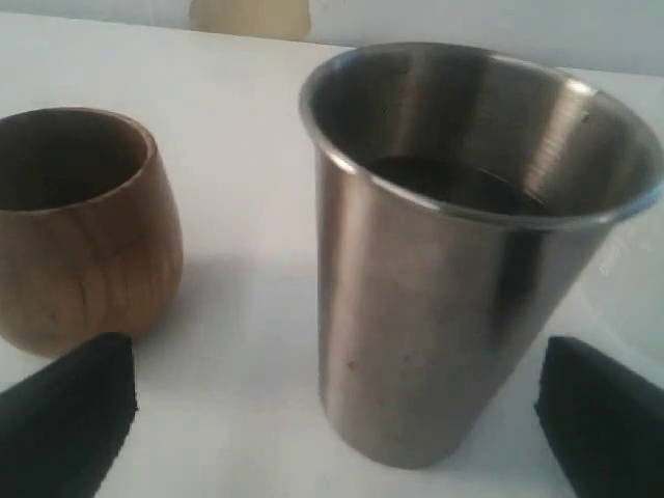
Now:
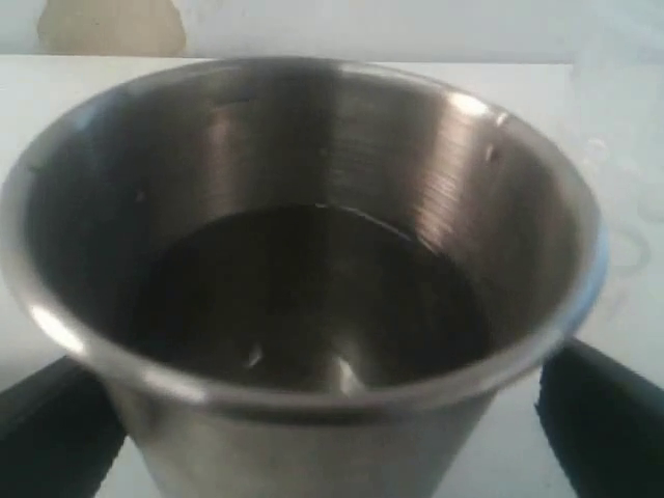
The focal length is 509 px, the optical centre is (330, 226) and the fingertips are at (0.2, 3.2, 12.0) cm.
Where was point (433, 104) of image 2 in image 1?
[552, 86]
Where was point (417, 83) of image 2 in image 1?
[544, 71]
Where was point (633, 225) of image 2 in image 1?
out of view
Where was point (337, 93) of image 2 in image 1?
[486, 74]
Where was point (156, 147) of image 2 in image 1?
[369, 93]
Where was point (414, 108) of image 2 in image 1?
[539, 89]
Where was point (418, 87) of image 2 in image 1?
[544, 74]
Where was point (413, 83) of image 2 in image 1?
[541, 70]
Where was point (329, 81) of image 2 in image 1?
[482, 64]
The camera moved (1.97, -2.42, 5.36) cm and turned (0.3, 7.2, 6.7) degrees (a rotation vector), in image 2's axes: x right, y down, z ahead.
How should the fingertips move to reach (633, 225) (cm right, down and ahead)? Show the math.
Same point in image 1: out of view, so can't triangulate
Estimated depth ≈ 30.1 cm
Right of the camera ≈ 17.7 cm
Down from the camera ≈ 0.0 cm
Offset = (right, down, depth) - fingertips = (17.7, 0.0, 30.1) - (0.2, 3.2, 12.0) = (17.5, -3.2, 18.1) cm
If I closed now, would that point be between the fingertips? no
